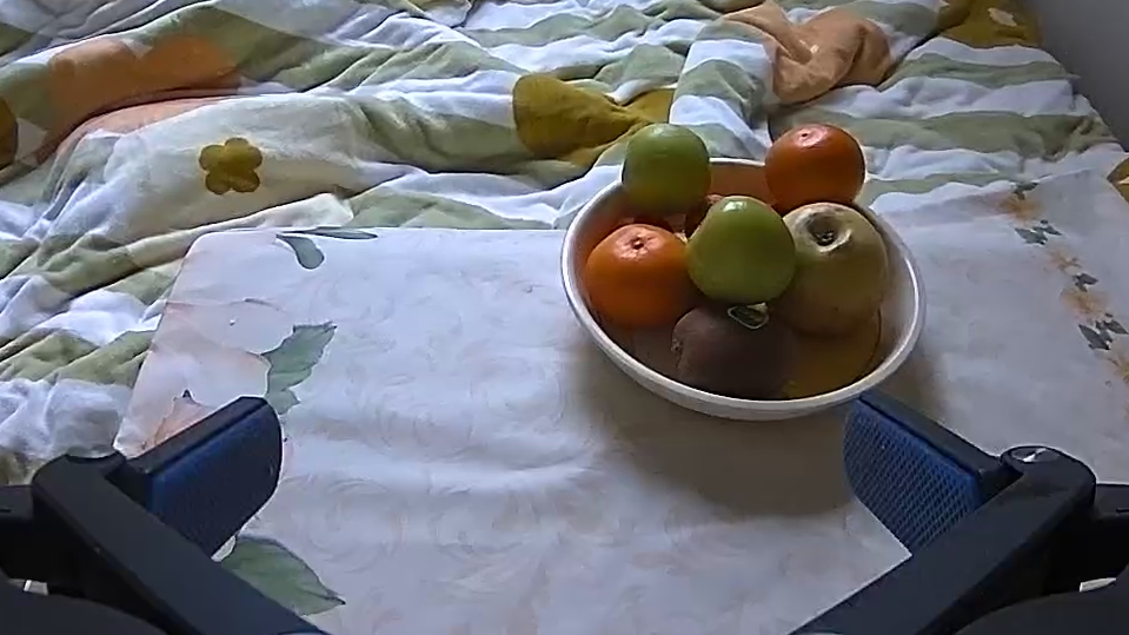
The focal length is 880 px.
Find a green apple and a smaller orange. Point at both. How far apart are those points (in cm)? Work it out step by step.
Green apple: pixel (739, 251), depth ≈ 41.0 cm
Smaller orange: pixel (635, 283), depth ≈ 43.5 cm
Offset in the image plane ≈ 5.1 cm
Depth offset = 43.5 − 41.0 = 2.5 cm
Straight-line distance = √(offset in the image plane² + depth offset²) = √(5.1² + 2.5²) = 5.7 cm
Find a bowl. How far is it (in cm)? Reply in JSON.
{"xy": [642, 351], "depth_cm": 43.8}
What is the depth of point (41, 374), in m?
0.64
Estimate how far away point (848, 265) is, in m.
0.43
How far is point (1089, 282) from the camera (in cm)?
49.8
